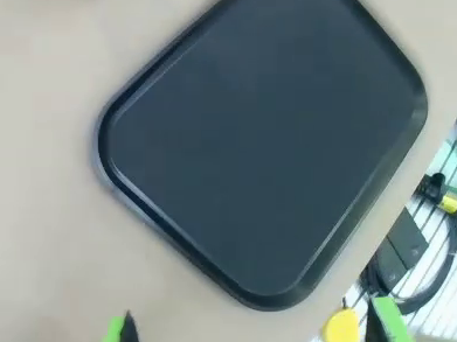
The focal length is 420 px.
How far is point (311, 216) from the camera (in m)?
0.42
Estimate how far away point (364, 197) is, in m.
0.45
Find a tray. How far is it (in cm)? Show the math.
Location: (263, 126)
Endpoints: (178, 36), (360, 219)
Apparent size = sqrt((360 - 178)**2 + (219 - 36)**2) = 258 px
Actual size ~ 26.0 cm
Distance from the camera = focal length * actual size / apparent size = 420 * 26.0 / 258 = 42.3 cm
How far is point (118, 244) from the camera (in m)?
0.35
